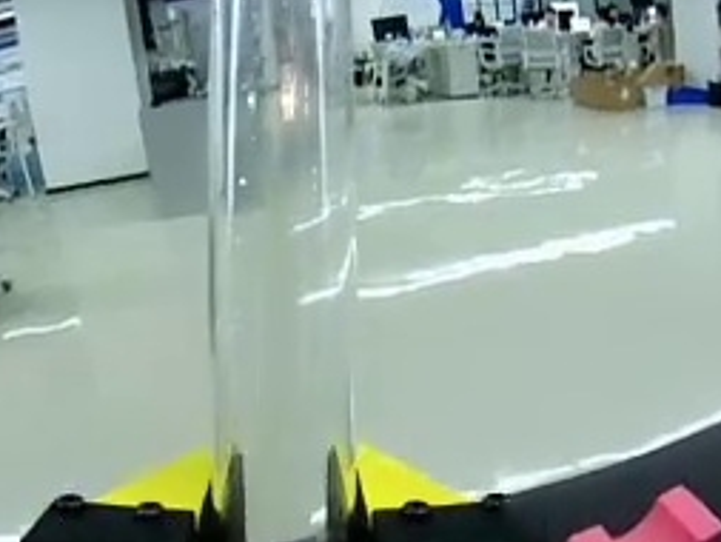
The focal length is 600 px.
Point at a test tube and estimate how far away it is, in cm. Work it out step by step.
Pixel: (277, 138)
Endpoints: (216, 411), (350, 409)
Size in pixels = sqrt((350 - 216)**2 + (411 - 409)**2) = 134 px
Real size ~ 2.0 cm
Distance from the camera = focal length * real size / size in pixels = 600 * 2.0 / 134 = 9.0 cm
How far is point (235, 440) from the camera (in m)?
0.086
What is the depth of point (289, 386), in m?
0.084
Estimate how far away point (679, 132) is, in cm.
441.9
